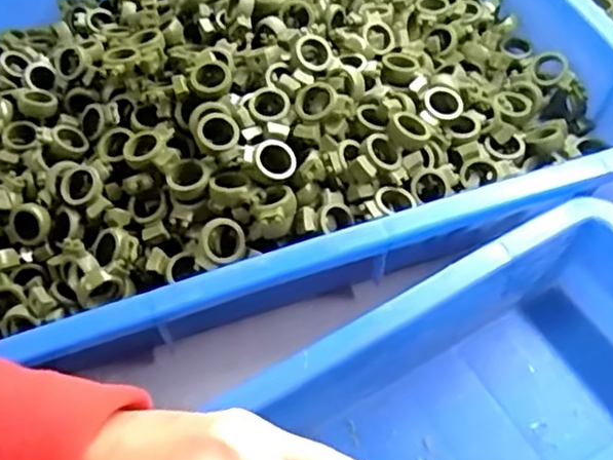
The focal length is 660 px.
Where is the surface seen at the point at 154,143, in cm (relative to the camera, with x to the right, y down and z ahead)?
(-9.8, -5.6, 41.1)

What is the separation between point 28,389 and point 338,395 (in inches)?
6.43

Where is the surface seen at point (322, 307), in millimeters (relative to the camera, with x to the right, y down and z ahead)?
(9, 50, 446)

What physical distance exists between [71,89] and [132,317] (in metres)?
0.197

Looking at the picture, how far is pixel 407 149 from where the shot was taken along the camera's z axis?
1.391 feet

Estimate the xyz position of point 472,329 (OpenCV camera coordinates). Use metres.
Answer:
(0.101, 0.059, 0.429)

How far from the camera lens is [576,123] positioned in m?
0.499

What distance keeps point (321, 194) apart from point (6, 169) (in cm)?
21.3

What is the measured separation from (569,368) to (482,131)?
0.524 feet

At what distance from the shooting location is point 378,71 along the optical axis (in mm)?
448

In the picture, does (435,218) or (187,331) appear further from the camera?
(187,331)

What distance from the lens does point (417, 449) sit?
398mm

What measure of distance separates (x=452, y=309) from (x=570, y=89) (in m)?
0.214

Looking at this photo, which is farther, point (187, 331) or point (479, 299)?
point (187, 331)

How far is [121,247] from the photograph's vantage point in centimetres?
38.3

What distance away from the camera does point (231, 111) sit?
41.3 cm

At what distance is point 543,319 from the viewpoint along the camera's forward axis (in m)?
0.447

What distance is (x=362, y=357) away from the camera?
35.9cm

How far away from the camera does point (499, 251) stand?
1.259 ft

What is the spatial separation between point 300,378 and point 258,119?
0.160m
